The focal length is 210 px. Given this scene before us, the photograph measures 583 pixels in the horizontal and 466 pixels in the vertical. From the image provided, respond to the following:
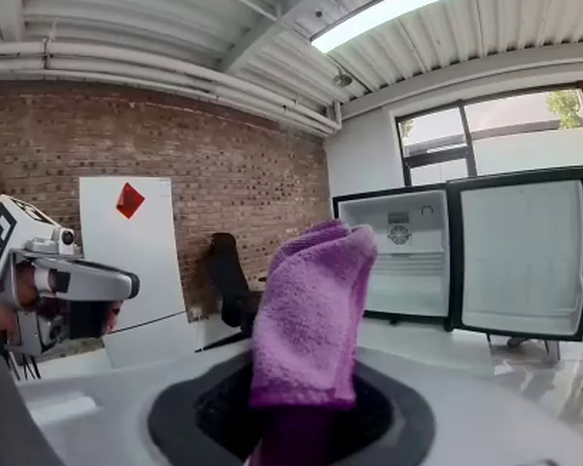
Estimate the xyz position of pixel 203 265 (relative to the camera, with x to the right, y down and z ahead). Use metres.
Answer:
(-0.776, 0.283, 1.817)

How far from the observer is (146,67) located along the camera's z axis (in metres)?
1.203

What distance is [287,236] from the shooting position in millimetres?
2551

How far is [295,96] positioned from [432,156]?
1.872m

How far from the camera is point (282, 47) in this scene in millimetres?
1632

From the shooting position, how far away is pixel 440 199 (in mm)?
531

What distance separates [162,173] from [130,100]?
68.2 cm

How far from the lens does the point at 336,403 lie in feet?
0.231

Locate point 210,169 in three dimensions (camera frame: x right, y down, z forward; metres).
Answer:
(-0.747, -0.591, 1.895)

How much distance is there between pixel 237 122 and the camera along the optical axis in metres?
2.097

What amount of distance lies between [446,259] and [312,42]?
5.181 ft

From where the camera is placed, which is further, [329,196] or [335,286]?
[329,196]

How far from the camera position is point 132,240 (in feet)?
3.180

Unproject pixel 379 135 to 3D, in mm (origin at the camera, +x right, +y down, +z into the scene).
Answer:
(1156, -1297, 2602)

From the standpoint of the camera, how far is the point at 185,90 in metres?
1.549

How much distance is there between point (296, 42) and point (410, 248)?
1992 mm

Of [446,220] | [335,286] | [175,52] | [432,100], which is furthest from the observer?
[432,100]

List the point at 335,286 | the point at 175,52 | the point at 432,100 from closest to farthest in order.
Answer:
the point at 335,286
the point at 175,52
the point at 432,100

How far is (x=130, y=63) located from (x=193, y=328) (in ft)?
7.068

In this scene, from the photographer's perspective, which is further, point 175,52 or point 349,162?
point 349,162

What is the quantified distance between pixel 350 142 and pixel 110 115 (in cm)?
278.6

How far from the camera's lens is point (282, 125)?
2538 mm

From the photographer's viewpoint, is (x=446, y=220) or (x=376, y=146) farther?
(x=376, y=146)
